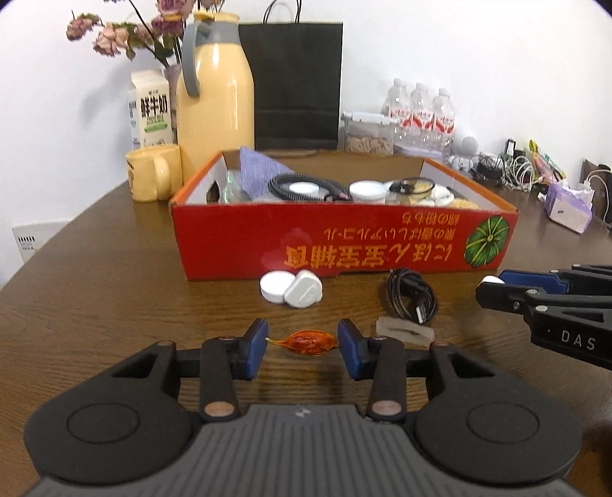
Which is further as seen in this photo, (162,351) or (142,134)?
(142,134)

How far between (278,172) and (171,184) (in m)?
0.169

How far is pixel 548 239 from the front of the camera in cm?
35.9

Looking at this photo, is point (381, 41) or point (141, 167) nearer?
point (141, 167)

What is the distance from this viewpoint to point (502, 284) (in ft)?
0.511

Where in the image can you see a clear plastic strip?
[405,332]

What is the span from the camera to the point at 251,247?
0.729ft

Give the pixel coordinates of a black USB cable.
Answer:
(410, 296)

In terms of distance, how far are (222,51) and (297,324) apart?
0.432 metres

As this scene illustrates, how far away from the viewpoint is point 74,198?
68.5 cm

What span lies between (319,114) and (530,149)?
2.321 ft

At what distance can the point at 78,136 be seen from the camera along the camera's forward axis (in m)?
0.591

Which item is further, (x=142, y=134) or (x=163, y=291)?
(x=142, y=134)

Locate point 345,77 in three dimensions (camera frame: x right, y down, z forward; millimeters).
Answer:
(103, -435, 594)

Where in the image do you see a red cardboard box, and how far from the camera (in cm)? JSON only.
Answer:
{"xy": [344, 244], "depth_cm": 22.9}

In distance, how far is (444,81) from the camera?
59.3cm

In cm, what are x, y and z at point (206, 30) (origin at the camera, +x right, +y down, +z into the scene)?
(-15.5, -35.8, 32.8)

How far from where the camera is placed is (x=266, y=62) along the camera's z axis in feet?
1.595

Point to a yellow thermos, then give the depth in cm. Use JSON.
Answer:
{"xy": [216, 103], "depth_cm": 39.3}

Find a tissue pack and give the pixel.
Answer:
(569,208)

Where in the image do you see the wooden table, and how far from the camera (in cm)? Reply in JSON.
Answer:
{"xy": [95, 290], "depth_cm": 21.6}

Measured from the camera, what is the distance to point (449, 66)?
0.569 metres

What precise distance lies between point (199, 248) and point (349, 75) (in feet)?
1.986
